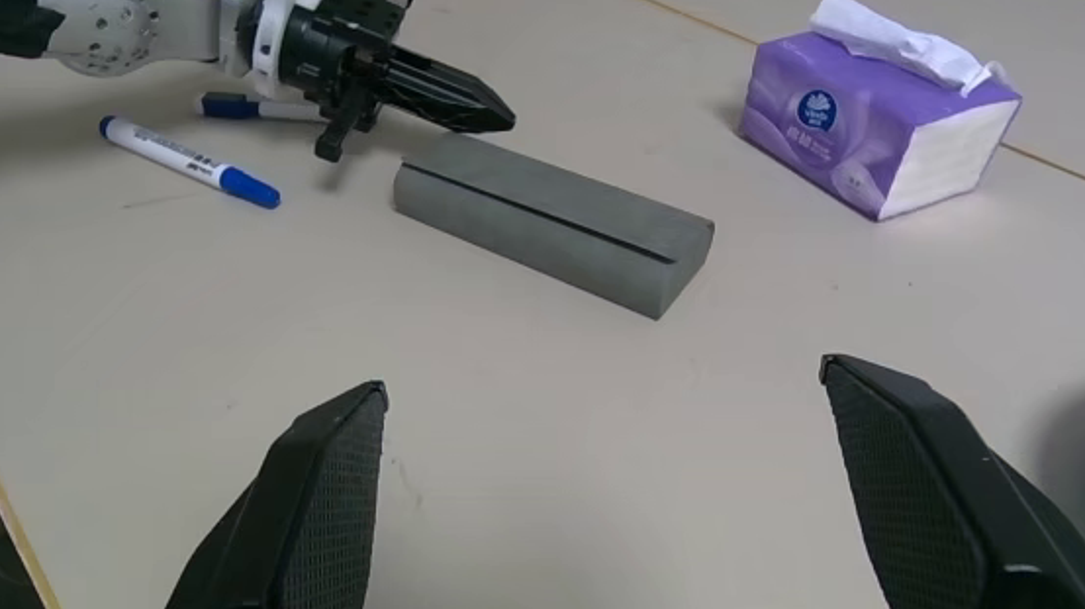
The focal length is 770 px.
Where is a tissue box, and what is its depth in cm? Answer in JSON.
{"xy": [894, 141], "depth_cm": 40.7}
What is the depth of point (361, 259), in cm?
37.4
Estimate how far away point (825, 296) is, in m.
0.381
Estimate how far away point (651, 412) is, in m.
0.312
